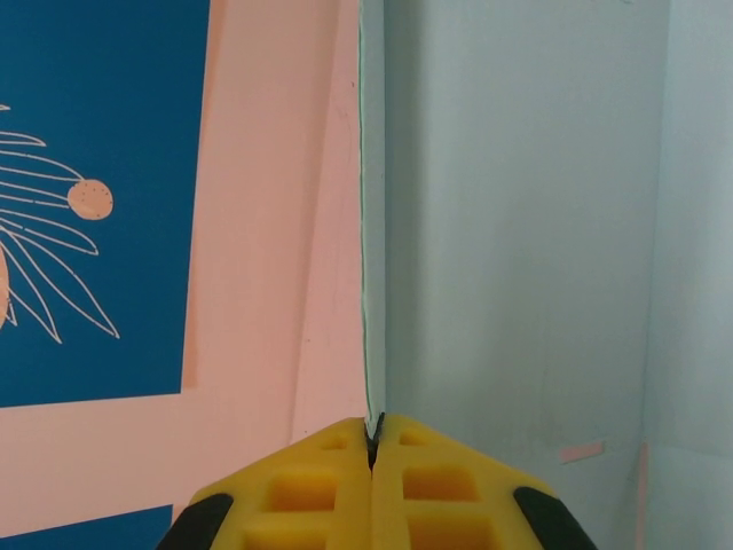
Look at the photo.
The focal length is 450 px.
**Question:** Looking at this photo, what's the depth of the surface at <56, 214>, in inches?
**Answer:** 15.5 in or so.

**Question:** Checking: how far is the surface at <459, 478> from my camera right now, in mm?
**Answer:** The depth is 71 mm.

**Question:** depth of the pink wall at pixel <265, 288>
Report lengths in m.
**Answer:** 0.493 m, roughly.

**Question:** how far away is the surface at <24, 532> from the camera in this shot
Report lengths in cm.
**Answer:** 41.9 cm, roughly.

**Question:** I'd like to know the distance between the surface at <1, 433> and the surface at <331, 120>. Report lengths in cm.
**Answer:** About 42.5 cm, straight-line.

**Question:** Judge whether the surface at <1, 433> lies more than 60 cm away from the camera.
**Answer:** no

